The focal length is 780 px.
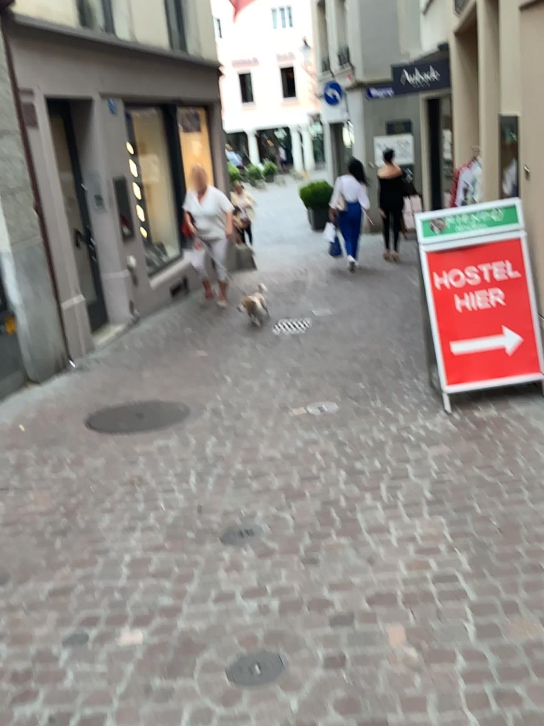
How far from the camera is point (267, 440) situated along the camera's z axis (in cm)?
444

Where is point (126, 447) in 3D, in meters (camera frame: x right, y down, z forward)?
(-0.85, 0.50, 4.57)

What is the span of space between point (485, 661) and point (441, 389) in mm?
2581

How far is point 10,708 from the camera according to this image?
92.0 inches

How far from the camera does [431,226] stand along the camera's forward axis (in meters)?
4.75

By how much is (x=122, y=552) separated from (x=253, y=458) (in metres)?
1.10

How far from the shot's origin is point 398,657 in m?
2.34

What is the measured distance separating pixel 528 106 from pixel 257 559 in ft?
9.36

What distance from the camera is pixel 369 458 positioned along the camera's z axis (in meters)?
3.97

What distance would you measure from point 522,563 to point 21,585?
193 centimetres

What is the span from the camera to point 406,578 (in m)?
2.77

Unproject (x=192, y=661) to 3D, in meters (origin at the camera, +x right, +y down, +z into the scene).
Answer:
(-0.26, 0.96, 2.47)

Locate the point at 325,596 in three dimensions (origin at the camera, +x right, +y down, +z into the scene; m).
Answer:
(0.19, 0.83, 2.73)

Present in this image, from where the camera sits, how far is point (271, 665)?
2.40m

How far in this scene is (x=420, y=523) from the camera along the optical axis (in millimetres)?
3166

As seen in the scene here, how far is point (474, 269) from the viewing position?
4.66 metres
